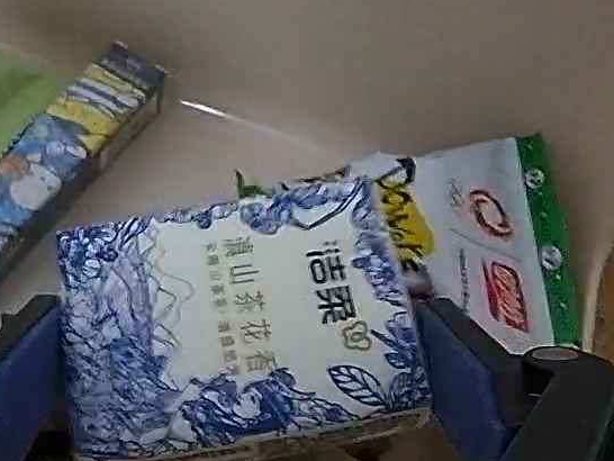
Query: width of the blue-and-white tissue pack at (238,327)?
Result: 0.051 m
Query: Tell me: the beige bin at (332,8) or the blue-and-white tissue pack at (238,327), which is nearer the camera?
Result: the blue-and-white tissue pack
